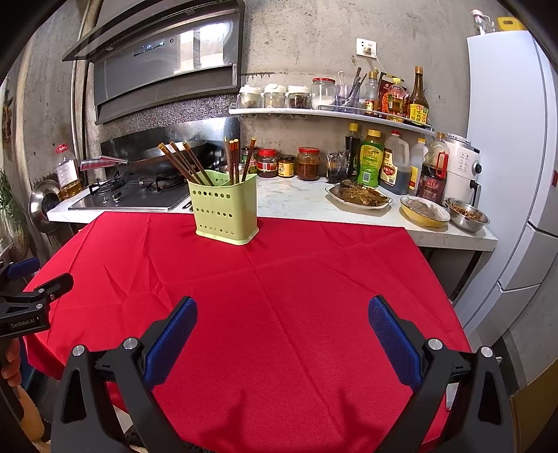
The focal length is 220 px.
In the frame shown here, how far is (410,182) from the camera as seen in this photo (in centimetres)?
76.0

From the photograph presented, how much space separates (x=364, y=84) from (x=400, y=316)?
30.91 inches

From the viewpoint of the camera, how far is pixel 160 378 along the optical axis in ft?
0.197

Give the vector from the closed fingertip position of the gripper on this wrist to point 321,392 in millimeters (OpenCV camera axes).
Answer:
(45, 143, 71)

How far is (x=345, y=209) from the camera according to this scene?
621 mm

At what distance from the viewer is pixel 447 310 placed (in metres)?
0.283

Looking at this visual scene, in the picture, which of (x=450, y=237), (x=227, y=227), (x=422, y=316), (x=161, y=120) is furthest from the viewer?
(x=161, y=120)

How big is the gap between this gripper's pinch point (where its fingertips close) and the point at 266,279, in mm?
242

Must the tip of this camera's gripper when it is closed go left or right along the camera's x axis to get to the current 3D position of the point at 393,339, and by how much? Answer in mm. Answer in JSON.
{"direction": "right", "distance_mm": 48}

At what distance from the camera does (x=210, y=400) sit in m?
0.185

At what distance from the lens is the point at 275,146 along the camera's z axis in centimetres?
86.8

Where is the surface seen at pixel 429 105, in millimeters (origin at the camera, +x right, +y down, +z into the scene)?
(665, -597, 651)

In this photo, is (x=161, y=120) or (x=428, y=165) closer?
(x=428, y=165)

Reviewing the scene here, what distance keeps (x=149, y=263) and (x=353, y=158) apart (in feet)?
2.643

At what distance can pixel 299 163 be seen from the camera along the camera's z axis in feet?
2.710

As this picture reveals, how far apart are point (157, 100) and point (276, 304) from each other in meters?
1.022

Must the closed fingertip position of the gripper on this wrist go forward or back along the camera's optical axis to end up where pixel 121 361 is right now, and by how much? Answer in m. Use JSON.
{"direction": "back", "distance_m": 0.077}

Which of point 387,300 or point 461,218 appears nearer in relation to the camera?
point 387,300

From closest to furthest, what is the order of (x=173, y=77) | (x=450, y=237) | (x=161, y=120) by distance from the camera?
1. (x=450, y=237)
2. (x=173, y=77)
3. (x=161, y=120)

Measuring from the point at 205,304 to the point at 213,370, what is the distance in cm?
11.6

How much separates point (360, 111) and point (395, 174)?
0.286 meters

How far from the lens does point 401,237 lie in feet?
1.595

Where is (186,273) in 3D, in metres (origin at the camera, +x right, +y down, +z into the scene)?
(-0.177, 0.065, 0.370)

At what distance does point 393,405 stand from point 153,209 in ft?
2.453

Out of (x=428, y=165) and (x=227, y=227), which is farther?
(x=428, y=165)

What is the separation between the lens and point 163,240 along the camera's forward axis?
1.492 feet

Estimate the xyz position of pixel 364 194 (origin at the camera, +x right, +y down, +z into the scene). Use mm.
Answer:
(270, -142, 655)
